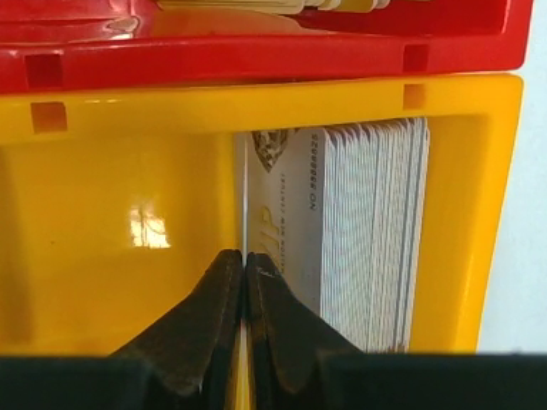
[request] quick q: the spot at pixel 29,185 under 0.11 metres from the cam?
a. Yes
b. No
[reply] b
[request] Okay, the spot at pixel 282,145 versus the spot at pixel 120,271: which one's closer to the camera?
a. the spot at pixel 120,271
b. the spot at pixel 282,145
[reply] b
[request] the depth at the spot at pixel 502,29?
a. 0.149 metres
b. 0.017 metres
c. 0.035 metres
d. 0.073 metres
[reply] a
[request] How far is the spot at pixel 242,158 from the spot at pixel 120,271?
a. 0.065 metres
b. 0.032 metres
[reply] a
